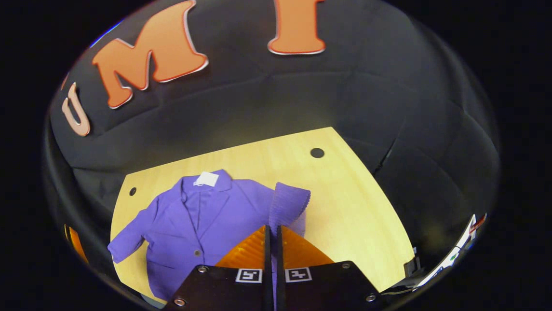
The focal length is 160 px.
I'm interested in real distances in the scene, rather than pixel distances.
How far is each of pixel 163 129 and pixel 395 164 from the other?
1150 millimetres

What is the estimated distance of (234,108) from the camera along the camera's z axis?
45.1 centimetres

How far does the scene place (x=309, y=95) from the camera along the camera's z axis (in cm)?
47.0

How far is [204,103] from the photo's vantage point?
398 millimetres

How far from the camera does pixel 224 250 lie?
302 mm

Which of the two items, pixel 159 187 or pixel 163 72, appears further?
pixel 159 187

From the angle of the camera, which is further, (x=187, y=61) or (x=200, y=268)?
(x=187, y=61)

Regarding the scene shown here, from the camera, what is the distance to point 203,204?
423mm

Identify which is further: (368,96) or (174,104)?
(368,96)

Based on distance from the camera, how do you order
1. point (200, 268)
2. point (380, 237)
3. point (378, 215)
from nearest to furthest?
point (200, 268) → point (380, 237) → point (378, 215)

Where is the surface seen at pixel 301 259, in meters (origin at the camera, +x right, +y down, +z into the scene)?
(0.018, 0.077, 0.080)

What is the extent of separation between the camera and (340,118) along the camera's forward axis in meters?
0.605

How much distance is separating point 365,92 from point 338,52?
0.222 metres

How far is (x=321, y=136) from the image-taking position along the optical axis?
65.2 cm

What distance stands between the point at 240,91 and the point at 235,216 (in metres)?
0.399

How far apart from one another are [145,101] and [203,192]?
1.280 feet

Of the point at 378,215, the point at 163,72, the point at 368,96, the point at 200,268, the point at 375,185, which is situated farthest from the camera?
the point at 368,96

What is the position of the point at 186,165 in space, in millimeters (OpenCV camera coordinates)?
(-380, 47, 576)

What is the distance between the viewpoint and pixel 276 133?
2.015 feet

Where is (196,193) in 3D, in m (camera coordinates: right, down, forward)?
(-0.270, 0.147, 0.461)

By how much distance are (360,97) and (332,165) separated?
32.3cm

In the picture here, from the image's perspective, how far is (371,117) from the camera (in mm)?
569

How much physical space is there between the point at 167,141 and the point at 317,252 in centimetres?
60.0
